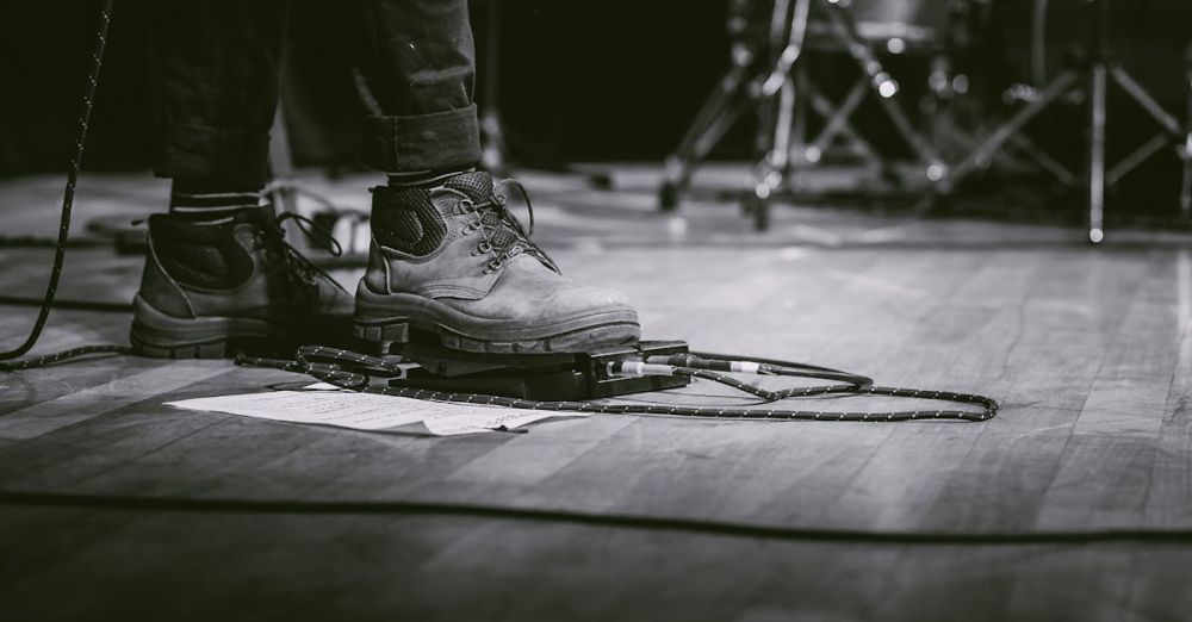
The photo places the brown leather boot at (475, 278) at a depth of 1.96 metres.
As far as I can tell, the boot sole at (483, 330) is 1.93 metres from the camera.
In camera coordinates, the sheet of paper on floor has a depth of 1.82 metres.
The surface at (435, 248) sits 1.96 metres from the camera.
